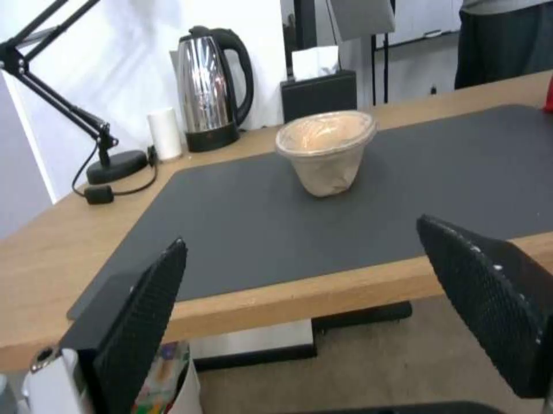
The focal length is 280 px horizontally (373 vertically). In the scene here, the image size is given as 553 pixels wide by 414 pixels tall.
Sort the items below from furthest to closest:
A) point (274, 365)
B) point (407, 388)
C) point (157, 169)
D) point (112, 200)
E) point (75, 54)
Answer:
1. point (274, 365)
2. point (407, 388)
3. point (75, 54)
4. point (157, 169)
5. point (112, 200)

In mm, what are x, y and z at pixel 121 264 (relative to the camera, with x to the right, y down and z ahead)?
(-201, 54, 360)

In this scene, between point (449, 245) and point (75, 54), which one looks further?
point (75, 54)

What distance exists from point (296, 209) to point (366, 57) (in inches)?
114.64

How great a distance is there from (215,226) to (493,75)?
1279mm

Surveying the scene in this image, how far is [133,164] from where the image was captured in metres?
0.709

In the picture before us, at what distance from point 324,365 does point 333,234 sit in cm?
112.4

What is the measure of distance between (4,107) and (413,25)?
111.83 inches

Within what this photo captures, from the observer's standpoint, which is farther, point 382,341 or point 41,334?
point 382,341

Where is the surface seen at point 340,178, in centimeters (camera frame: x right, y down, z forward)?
(8.8, -3.2, 38.3)

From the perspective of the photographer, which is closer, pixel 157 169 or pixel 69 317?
pixel 69 317

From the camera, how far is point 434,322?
1.394 m

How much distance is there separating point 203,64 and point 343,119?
15.80 inches

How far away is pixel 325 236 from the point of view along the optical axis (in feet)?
1.065

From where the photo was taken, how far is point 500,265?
0.263ft

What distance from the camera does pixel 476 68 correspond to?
1.186 meters

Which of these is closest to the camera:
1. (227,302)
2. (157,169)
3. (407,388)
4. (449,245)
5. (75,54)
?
(449,245)

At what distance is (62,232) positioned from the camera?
484mm

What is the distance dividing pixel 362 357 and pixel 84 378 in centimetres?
140.2

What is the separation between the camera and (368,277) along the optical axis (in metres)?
0.255

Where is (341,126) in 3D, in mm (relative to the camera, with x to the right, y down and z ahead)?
(114, -110, 492)

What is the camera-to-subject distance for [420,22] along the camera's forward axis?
248.9 centimetres

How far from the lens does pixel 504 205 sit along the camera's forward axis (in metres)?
0.310
